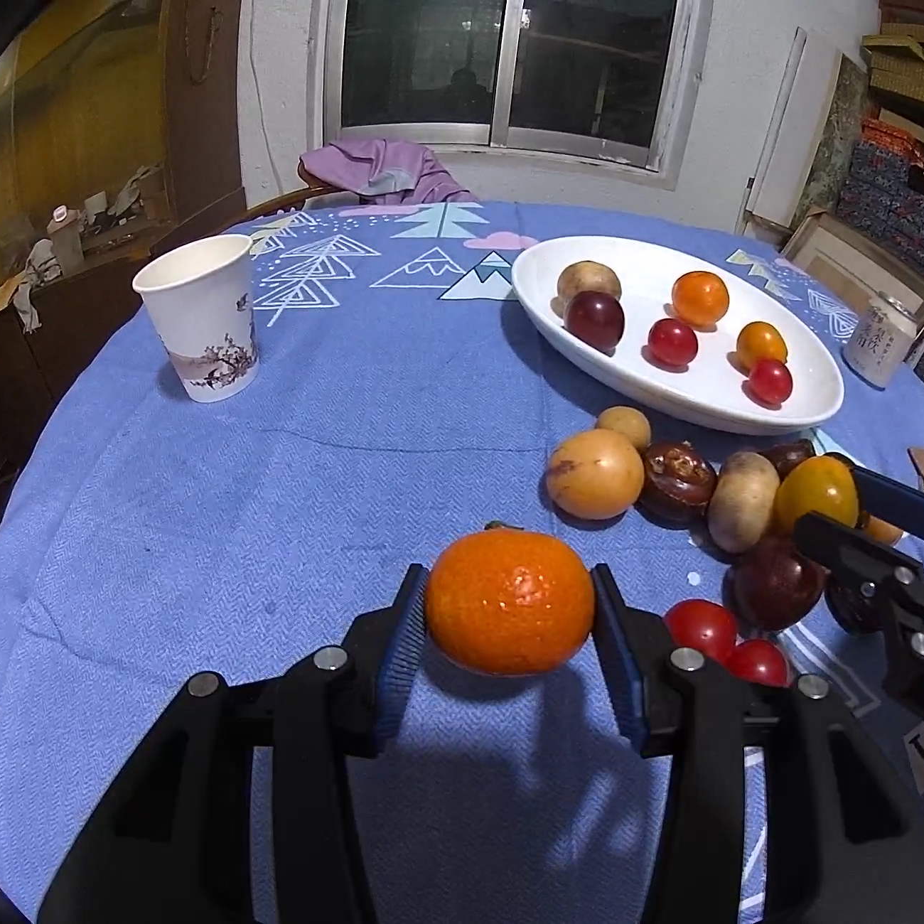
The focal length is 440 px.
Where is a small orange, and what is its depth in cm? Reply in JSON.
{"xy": [507, 595], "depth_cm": 9.4}
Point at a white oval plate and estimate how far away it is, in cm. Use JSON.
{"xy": [728, 409], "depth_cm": 19.2}
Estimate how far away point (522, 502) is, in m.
0.191
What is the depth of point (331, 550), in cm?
16.5
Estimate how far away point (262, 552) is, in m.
0.157
